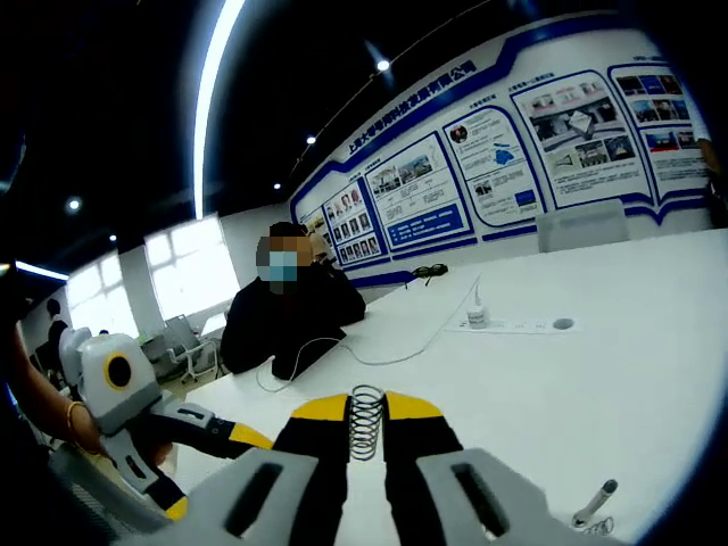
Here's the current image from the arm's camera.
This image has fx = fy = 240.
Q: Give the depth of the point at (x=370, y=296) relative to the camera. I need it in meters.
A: Roughly 3.756 m.
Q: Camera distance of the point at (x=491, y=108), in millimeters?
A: Roughly 1459 mm.
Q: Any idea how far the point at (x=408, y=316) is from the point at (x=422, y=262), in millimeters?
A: Roughly 2181 mm.
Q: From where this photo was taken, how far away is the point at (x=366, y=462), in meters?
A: Roughly 0.205 m.
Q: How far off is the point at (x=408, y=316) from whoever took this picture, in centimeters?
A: Roughly 63.6 cm.
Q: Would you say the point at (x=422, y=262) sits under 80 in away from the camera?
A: No.
